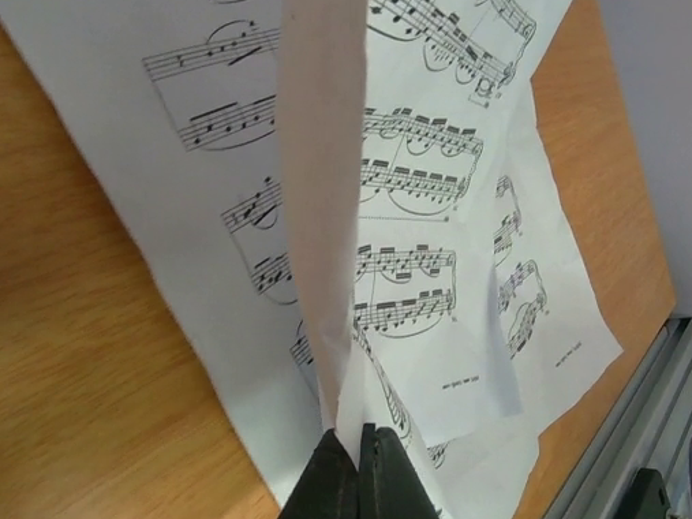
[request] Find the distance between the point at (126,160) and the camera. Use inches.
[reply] around 5.5 in
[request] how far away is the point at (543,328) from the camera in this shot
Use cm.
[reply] around 27.0 cm
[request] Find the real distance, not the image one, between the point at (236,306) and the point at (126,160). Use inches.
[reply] around 1.9 in
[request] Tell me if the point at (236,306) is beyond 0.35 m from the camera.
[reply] no
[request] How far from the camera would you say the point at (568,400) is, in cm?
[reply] around 27.1 cm
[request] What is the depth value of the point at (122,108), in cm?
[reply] around 14.1 cm
